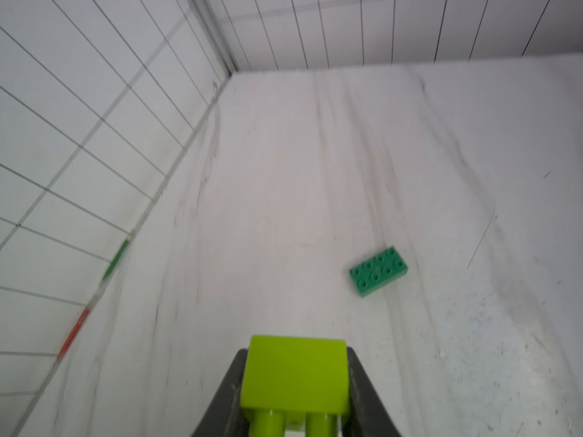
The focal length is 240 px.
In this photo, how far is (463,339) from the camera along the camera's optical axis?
0.834 ft

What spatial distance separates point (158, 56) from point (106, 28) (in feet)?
0.310

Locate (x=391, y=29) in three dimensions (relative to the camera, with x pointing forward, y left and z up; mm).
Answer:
(482, -198, 348)

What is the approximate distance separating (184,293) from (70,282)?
8.68 inches

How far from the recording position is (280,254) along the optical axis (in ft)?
1.159

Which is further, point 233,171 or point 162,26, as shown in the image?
point 162,26

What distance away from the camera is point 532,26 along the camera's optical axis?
0.412 meters

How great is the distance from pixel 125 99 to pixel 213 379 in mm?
460

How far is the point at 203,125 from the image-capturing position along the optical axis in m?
0.540

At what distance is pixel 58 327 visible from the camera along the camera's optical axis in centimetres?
41.1

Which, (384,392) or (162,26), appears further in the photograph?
(162,26)

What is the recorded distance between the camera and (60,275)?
40.2 centimetres

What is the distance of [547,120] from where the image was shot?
1.118 ft

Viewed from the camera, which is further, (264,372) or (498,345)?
(498,345)

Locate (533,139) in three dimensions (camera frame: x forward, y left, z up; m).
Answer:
(0.333, -0.333, 0.102)

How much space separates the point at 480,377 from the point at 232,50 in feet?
2.490

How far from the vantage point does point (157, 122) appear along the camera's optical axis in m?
0.511

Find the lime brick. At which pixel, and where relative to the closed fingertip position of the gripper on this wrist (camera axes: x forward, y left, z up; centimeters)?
(296, 374), offset (-2.4, 0.0, 0.8)
